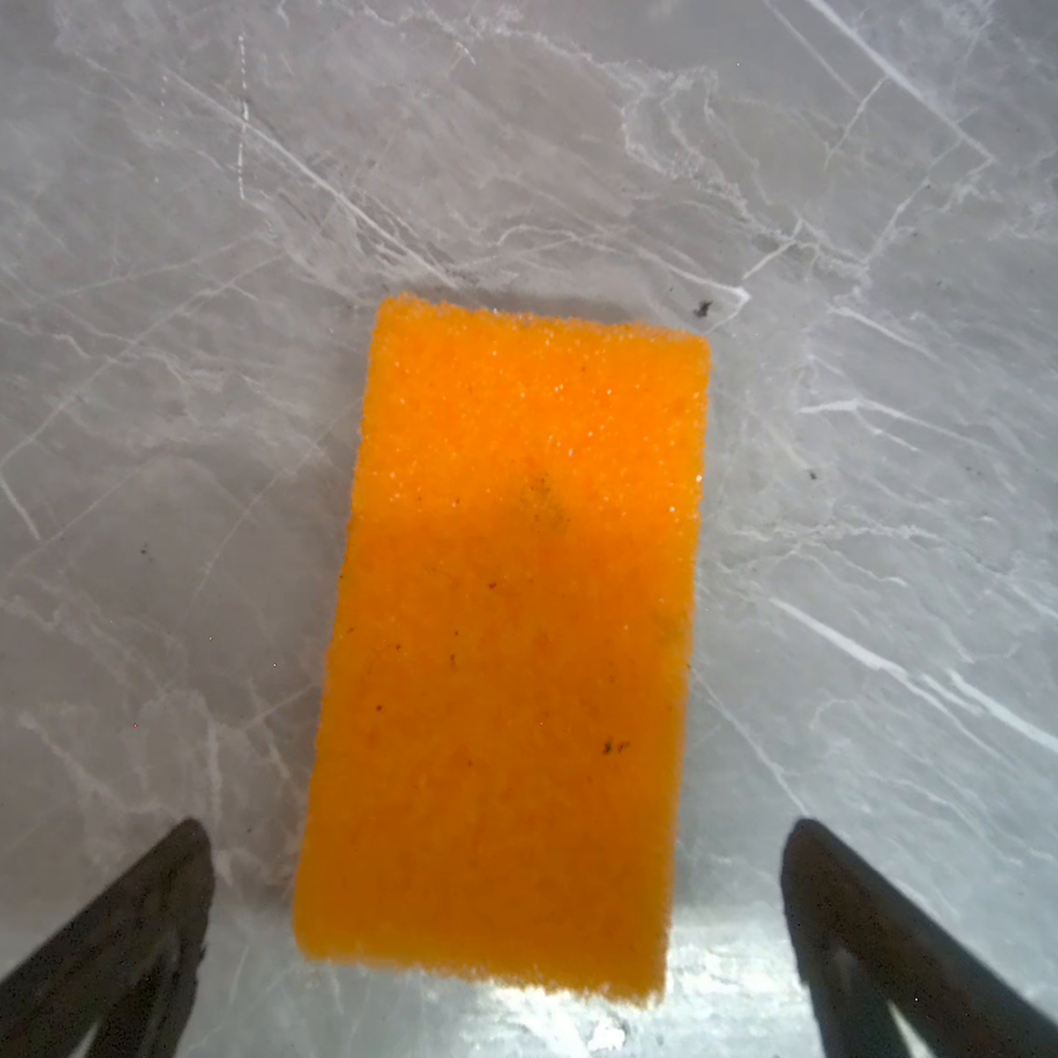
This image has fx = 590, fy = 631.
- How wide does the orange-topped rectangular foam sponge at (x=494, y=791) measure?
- roughly 6.7cm
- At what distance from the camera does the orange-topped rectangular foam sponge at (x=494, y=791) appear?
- About 11.0cm.
